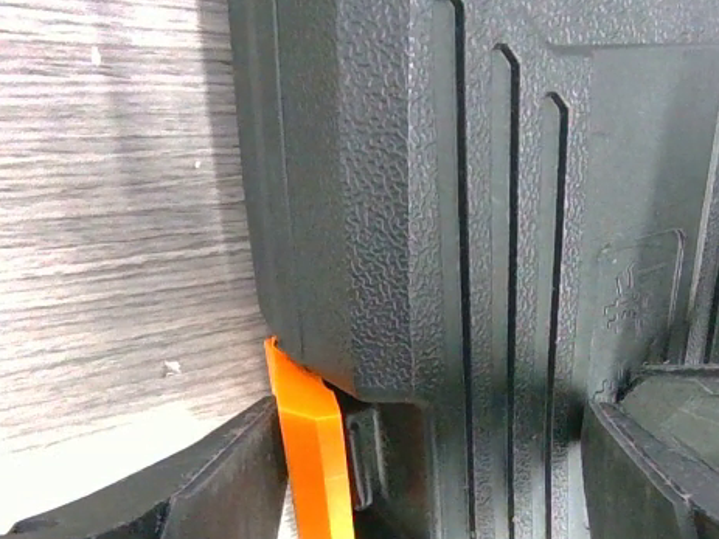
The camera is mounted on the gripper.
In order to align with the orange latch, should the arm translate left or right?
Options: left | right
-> left
